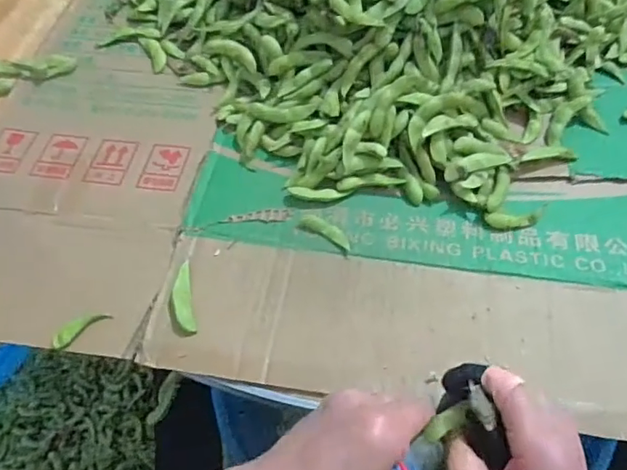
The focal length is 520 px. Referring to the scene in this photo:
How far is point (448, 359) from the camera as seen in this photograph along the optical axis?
1.255 ft

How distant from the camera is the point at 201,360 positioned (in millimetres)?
391

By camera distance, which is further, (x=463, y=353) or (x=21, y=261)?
(x=21, y=261)

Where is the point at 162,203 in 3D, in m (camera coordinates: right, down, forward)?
(-0.134, -0.028, 0.467)

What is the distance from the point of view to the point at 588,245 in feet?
1.382

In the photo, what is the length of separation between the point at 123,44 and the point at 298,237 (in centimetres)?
32.0

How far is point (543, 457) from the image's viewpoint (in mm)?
276

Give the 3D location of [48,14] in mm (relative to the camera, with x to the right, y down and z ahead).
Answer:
(-318, -266, 633)

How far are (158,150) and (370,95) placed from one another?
0.678 feet

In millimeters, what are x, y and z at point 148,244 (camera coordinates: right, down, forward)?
(-139, 8, 443)

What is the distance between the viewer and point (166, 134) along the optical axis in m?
0.514

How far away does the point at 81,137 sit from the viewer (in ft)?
1.688

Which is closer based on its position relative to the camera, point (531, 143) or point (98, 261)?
point (98, 261)

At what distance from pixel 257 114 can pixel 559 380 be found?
0.341 m

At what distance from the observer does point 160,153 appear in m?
0.500

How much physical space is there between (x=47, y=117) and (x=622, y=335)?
0.557 m

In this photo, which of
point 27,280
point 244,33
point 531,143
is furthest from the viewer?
point 244,33

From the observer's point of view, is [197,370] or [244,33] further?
[244,33]

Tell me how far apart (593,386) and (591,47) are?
33.8 centimetres

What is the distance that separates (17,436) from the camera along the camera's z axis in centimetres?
104.4

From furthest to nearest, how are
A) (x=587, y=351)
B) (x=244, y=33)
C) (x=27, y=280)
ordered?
(x=244, y=33) → (x=27, y=280) → (x=587, y=351)

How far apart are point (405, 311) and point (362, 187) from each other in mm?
120

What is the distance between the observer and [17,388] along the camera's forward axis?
111.5cm
